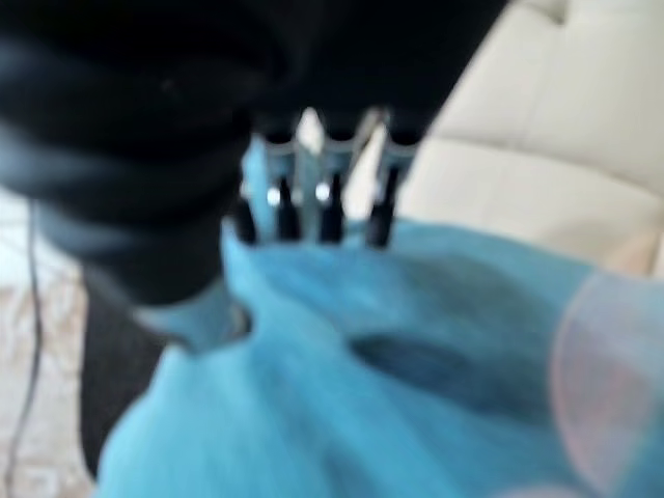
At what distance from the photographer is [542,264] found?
156 mm

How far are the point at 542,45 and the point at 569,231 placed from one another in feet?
0.645

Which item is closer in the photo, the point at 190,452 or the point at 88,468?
the point at 190,452

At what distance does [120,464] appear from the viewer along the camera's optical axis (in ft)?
0.347

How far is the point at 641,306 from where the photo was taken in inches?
6.21

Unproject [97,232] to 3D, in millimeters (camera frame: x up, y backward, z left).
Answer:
(6, -61, 41)

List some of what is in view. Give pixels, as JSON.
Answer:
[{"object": "cushion", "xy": [415, 393]}]

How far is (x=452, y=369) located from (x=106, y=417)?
596 mm

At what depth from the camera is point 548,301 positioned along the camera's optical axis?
0.476 feet

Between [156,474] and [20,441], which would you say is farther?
[20,441]

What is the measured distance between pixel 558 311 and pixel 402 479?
10.0 cm

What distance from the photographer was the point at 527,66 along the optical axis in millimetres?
338

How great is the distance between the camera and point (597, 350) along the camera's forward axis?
140 millimetres

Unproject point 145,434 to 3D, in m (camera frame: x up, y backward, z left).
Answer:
(-0.057, -0.110, 0.057)

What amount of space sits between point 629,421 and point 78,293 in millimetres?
682

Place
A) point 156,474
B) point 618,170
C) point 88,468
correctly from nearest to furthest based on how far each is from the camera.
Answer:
point 156,474 → point 618,170 → point 88,468

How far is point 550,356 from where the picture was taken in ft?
0.440

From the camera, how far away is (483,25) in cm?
6.3
